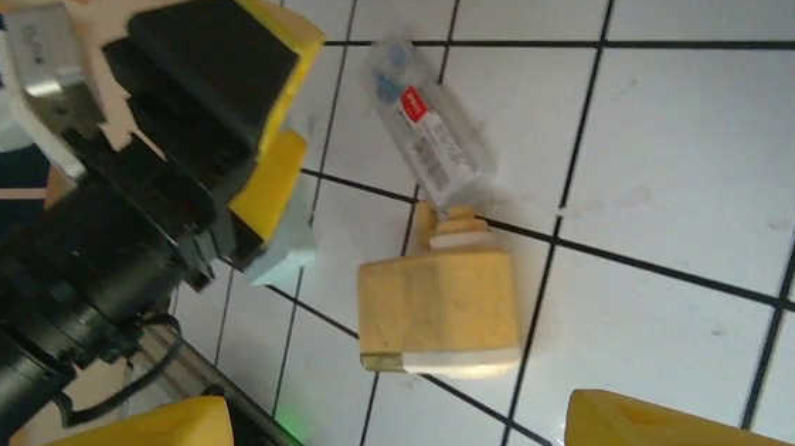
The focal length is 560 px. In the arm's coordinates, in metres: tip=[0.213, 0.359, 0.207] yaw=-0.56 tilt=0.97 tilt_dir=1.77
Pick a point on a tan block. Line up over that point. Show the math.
Tan block: pixel (442, 309)
Going straight down, the gripper lands at: (732, 354)
Offset right in the picture ≈ -0.111 m
Offset up in the picture ≈ 0.020 m
Picture right, in the arm's axes = (cos(yaw), sin(yaw)) = (cos(-0.56), sin(-0.56)) = (0.847, -0.531)
Picture up, in the arm's axes = (-sin(yaw), cos(yaw)) = (0.531, 0.847)
Move = offset right · picture right + offset up · picture up = -0.111 · (0.847, -0.531) + 0.020 · (0.531, 0.847) = (-0.083, 0.076) m
Goal = tip + move = (0.213, 0.359) + (-0.083, 0.076) = (0.130, 0.435) m
Distance to move = √((-0.083)² + 0.076²) = 0.113 m
Lined up before moving (within 0.02 m)? 0.113 ≥ 0.02, so no
